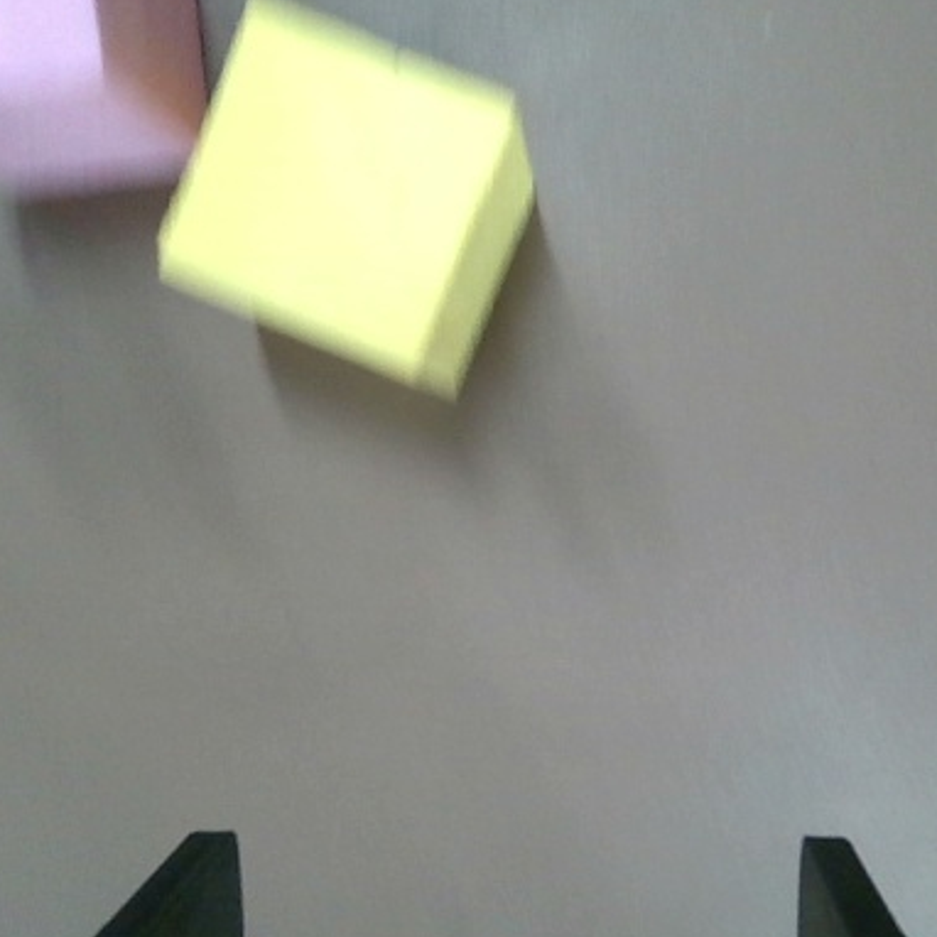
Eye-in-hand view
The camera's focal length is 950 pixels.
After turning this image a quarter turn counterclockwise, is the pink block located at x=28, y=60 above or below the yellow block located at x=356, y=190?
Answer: below
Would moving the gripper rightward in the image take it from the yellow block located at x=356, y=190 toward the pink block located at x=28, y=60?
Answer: no
